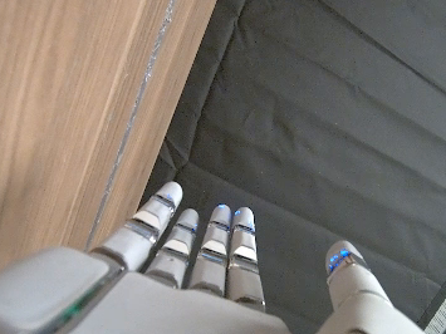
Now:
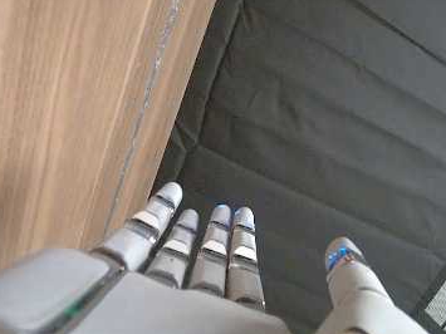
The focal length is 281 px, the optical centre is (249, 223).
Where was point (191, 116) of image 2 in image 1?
[182, 133]
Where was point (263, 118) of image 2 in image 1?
[256, 137]
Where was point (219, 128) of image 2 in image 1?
[211, 146]
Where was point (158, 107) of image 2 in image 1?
[148, 122]
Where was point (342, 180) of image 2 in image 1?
[337, 201]
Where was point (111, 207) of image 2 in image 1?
[91, 230]
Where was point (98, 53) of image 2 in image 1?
[79, 58]
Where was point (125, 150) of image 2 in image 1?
[109, 167]
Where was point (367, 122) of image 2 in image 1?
[362, 143]
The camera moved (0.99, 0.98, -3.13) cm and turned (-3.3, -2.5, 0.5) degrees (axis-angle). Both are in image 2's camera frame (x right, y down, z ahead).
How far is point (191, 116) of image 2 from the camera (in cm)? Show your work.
In image 1: (182, 133)
Lens distortion: small, but non-square pixels can throw off triangulation
Depth ~ 62.7 cm
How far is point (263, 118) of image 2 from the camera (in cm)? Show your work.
In image 1: (256, 137)
Lens distortion: small, but non-square pixels can throw off triangulation
Depth ~ 63.5 cm
